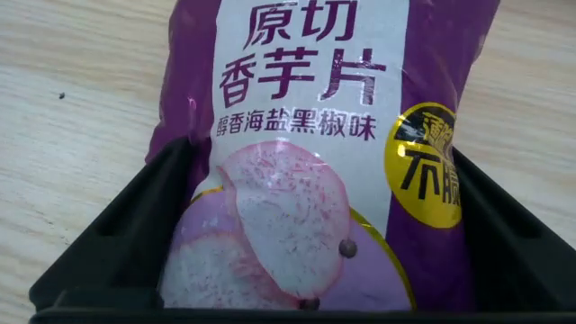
Check: pixel (39, 152) nearer than 10 cm to camera? No
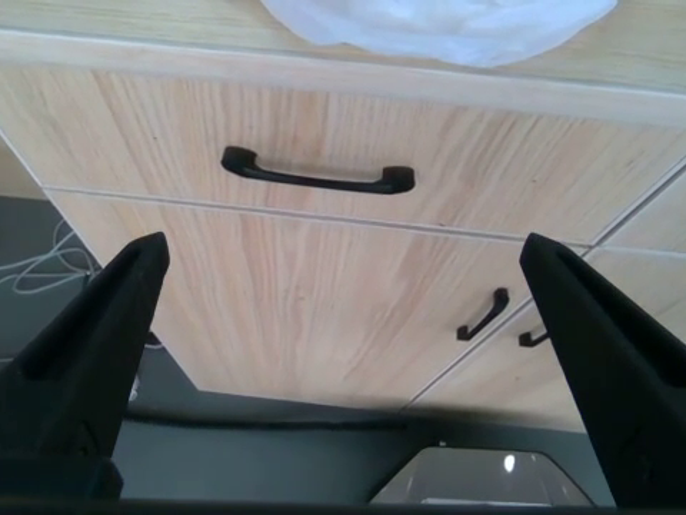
Check: the drawers located at (315, 258) nearer than 100 cm to camera? Yes
